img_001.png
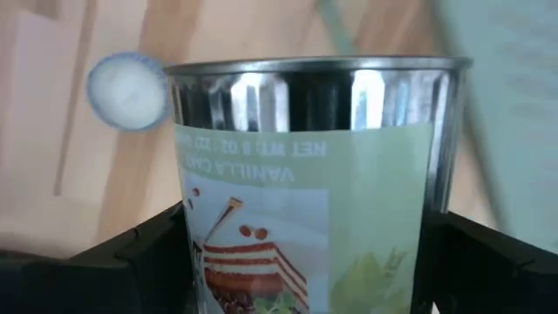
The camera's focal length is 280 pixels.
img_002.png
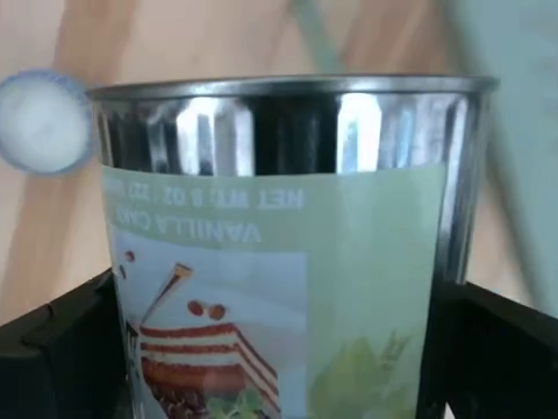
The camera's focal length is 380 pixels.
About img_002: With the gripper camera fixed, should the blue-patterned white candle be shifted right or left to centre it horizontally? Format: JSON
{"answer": "right"}

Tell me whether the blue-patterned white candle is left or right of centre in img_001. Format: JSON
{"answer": "left"}

